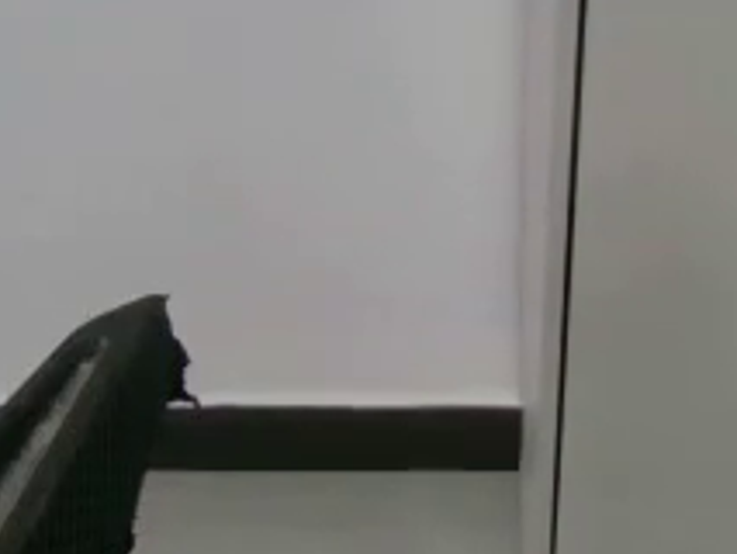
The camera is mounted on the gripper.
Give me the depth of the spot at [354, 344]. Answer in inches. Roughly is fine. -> 33 in.
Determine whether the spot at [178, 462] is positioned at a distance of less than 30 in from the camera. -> Nope.
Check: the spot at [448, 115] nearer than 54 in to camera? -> Yep.
